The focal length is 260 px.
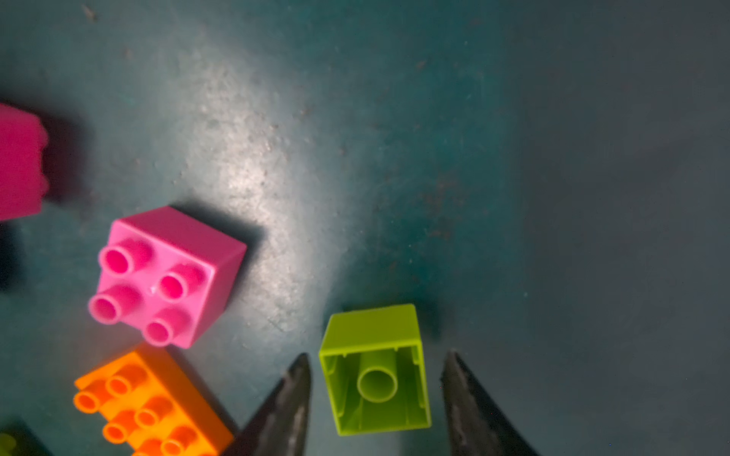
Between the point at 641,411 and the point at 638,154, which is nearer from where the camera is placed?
the point at 638,154

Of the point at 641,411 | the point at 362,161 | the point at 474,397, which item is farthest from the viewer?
the point at 641,411

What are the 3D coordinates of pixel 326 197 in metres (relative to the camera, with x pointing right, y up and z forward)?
(-0.017, 0.009, 0.095)

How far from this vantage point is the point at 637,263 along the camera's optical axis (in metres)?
0.099

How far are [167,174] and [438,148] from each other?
10.0 centimetres

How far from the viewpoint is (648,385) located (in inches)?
4.42

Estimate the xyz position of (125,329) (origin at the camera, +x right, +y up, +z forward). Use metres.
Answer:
(-0.107, -0.043, 0.111)

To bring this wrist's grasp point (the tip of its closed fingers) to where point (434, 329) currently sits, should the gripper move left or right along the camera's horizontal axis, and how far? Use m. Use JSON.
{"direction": "right", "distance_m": 0.025}

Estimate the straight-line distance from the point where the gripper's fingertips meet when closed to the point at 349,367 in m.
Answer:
0.010

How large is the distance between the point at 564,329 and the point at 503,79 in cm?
9.6

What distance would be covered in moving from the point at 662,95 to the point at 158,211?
17.7 centimetres

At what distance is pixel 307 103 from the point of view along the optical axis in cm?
8.8

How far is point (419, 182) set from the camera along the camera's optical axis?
0.094 metres

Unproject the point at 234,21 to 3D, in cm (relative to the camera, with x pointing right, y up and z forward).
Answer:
(-4.5, 6.0, 8.3)

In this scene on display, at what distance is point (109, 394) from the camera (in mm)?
103

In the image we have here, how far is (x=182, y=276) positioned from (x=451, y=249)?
91mm

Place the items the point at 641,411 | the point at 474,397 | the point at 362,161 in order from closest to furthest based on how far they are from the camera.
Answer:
the point at 474,397 → the point at 362,161 → the point at 641,411

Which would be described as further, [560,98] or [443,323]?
[443,323]

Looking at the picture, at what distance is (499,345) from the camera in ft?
0.357

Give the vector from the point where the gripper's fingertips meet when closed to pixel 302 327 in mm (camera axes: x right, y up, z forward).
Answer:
(-30, 9, 14)

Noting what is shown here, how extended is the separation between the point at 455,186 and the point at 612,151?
0.181 feet

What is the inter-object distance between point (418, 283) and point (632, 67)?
0.098m

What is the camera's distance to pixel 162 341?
8.3 cm

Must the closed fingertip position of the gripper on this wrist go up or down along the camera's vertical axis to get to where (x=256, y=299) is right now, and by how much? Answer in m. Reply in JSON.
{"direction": "up", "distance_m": 0.021}

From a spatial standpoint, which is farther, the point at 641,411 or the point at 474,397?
the point at 641,411

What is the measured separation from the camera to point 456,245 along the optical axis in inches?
3.90

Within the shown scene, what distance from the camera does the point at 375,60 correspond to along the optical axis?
0.278 ft
